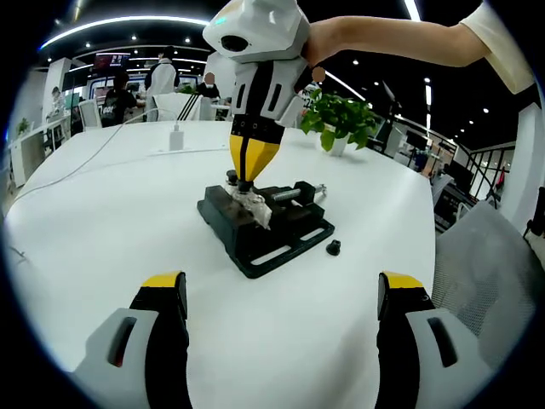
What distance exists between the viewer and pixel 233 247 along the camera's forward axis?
0.530 ft

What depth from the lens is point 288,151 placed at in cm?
63.0

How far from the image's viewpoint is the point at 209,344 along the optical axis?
8.9 cm

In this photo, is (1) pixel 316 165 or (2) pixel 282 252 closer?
(2) pixel 282 252

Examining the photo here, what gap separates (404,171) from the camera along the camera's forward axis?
3.424 ft

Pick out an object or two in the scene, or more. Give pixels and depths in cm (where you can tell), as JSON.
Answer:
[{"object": "small dark rubber stopper", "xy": [334, 246], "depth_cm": 20.6}, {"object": "cable", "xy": [94, 155]}, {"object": "dark grey vise", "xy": [280, 234], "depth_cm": 20.1}, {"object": "potted plant", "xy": [341, 123], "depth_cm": 66.3}]

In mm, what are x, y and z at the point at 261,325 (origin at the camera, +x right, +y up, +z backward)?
(-14, -100, -114)

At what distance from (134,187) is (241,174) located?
20.5cm

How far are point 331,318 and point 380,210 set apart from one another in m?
0.306

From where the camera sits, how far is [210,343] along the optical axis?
90 millimetres

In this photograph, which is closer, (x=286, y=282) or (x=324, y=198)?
(x=286, y=282)

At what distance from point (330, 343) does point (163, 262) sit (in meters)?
0.167

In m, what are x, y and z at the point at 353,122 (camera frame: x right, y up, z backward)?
(0.307, 0.310, -0.652)

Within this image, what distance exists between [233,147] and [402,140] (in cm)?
550.1

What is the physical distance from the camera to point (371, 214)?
332 mm

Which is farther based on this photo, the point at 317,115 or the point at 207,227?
the point at 317,115

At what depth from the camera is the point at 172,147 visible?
38.7 centimetres

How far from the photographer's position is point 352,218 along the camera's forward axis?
29.9cm
